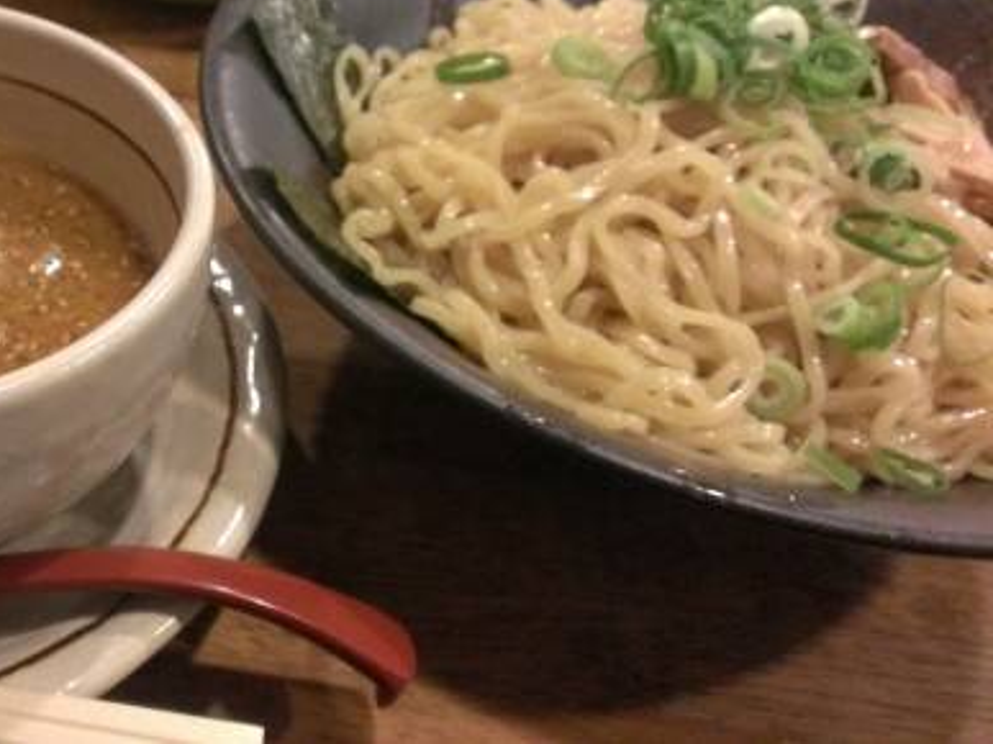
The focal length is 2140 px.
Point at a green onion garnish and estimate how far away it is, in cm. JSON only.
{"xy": [760, 39], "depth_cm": 52.5}
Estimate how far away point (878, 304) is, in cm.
47.8
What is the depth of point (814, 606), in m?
0.44
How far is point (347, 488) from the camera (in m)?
0.45
